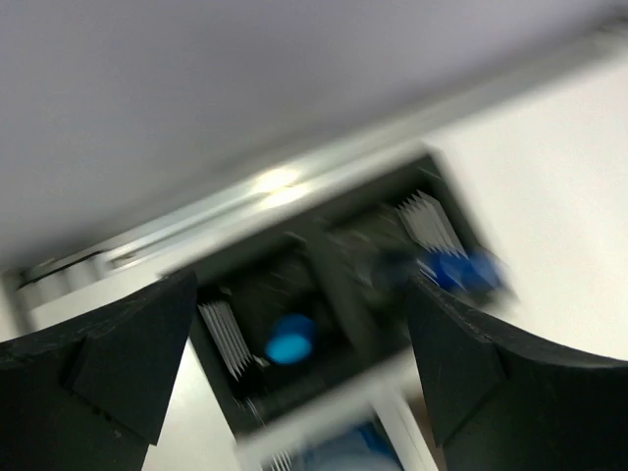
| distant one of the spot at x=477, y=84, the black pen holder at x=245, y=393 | the spot at x=477, y=84 |
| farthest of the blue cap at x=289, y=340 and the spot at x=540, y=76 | the spot at x=540, y=76 |
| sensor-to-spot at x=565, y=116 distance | 38.6 cm |
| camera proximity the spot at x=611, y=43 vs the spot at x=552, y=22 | the spot at x=552, y=22 |
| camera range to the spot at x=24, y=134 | 19.8 cm |
